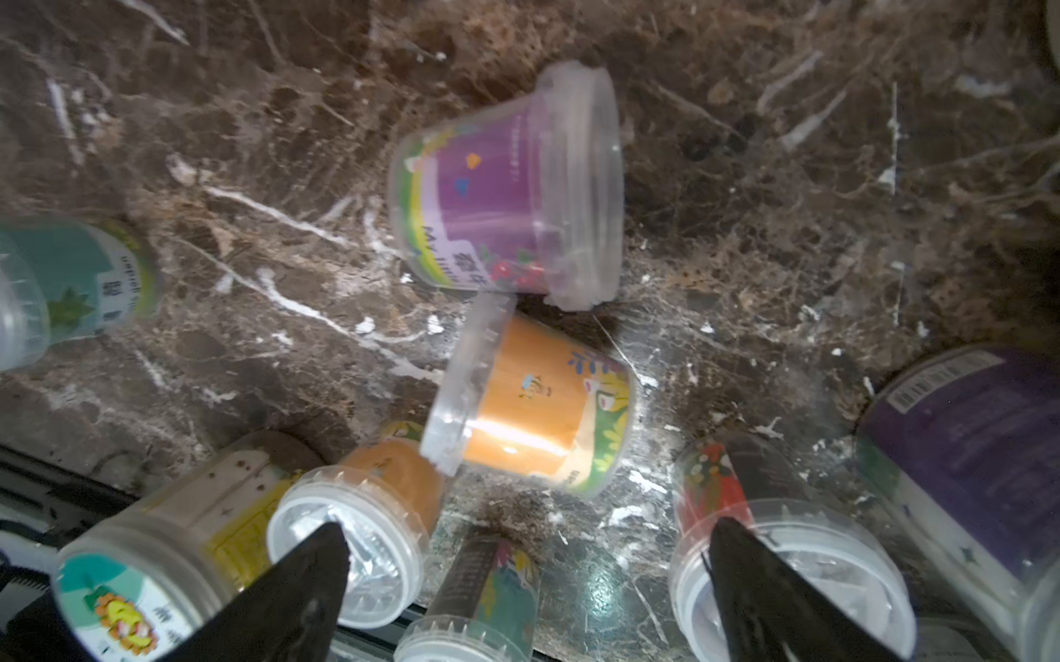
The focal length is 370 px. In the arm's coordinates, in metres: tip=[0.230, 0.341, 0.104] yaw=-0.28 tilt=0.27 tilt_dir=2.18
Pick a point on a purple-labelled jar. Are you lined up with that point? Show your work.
Purple-labelled jar: at (963, 436)
Going straight down, the gripper lands at: (551, 458)
Gap right in the picture: about 0.133 m
Gap up in the picture: about 0.011 m
Picture right, in the arm's axes = (cos(yaw), sin(yaw)) = (cos(-0.28), sin(-0.28)) = (0.961, -0.276)
Picture up, in the arm's axes = (-sin(yaw), cos(yaw)) = (0.276, 0.961)
Move = gap right * picture right + gap up * picture up = 0.133 * (0.961, -0.276) + 0.011 * (0.276, 0.961) = (0.131, -0.026) m
Goal = tip + move = (0.230, 0.341) + (0.131, -0.026) = (0.361, 0.315) m
Distance to move = sqrt(0.131^2 + (-0.026)^2) = 0.134 m
Lined up (within 0.02 m)? 0.134 >= 0.02, so no
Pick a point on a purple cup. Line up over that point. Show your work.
Purple cup: at (503, 190)
Going straight down, the gripper lands at: (551, 458)
Gap right in the picture: about -0.015 m
Gap up in the picture: about 0.081 m
Picture right, in the arm's axes = (cos(yaw), sin(yaw)) = (cos(-0.28), sin(-0.28)) = (0.961, -0.276)
Picture up, in the arm's axes = (-sin(yaw), cos(yaw)) = (0.276, 0.961)
Move = gap right * picture right + gap up * picture up = -0.015 * (0.961, -0.276) + 0.081 * (0.276, 0.961) = (0.008, 0.082) m
Goal = tip + move = (0.230, 0.341) + (0.008, 0.082) = (0.238, 0.423) m
Distance to move = sqrt(0.008^2 + 0.082^2) = 0.082 m
Lined up already (within 0.02 m)? 0.082 >= 0.02, so no
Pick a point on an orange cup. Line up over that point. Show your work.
Orange cup: at (533, 411)
Going straight down, the gripper lands at: (551, 458)
Gap right in the picture: about -0.007 m
Gap up in the picture: about 0.016 m
Picture right, in the arm's axes = (cos(yaw), sin(yaw)) = (cos(-0.28), sin(-0.28)) = (0.961, -0.276)
Picture up, in the arm's axes = (-sin(yaw), cos(yaw)) = (0.276, 0.961)
Move = gap right * picture right + gap up * picture up = -0.007 * (0.961, -0.276) + 0.016 * (0.276, 0.961) = (-0.002, 0.017) m
Goal = tip + move = (0.230, 0.341) + (-0.002, 0.017) = (0.228, 0.358) m
Distance to move = sqrt((-0.002)^2 + 0.017^2) = 0.017 m
Lined up already (within 0.02 m)? 0.017 < 0.02, so yes
